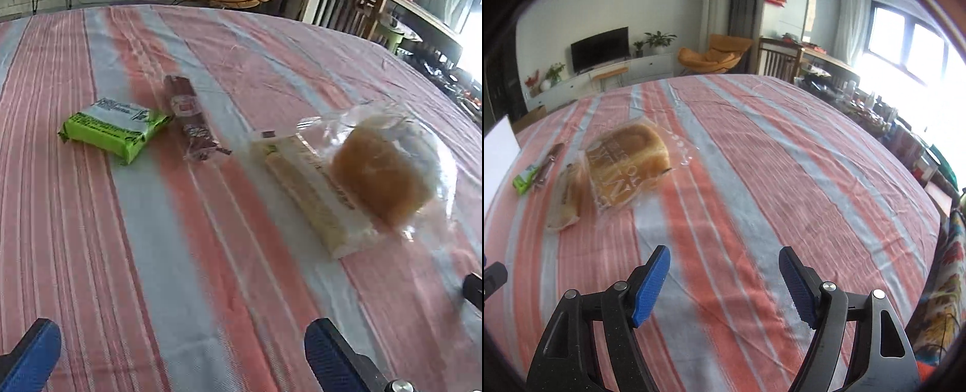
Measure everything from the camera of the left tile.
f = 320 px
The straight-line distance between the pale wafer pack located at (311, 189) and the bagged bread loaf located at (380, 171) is 5.4 cm.
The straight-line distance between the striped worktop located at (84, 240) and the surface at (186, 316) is 6.0 cm.
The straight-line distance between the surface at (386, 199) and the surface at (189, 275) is 14.0 cm.
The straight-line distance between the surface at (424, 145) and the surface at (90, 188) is 22.0 cm.
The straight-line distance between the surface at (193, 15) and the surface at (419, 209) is 40.5 cm.
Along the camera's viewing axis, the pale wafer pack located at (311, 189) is 18.0 cm out.
